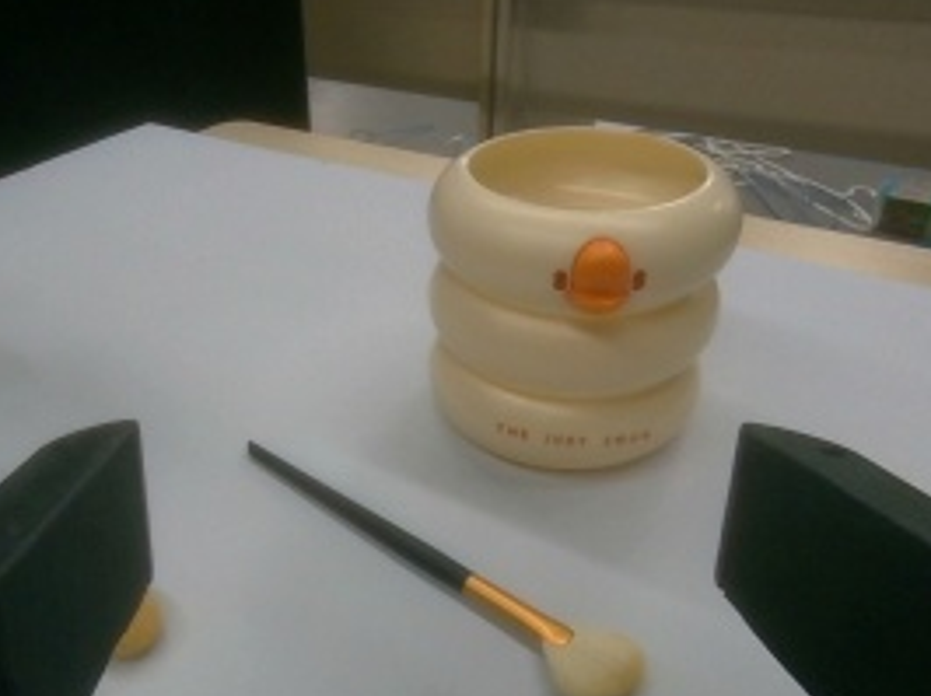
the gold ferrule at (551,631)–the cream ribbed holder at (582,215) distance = 121 millimeters.
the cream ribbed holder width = 93 millimeters.
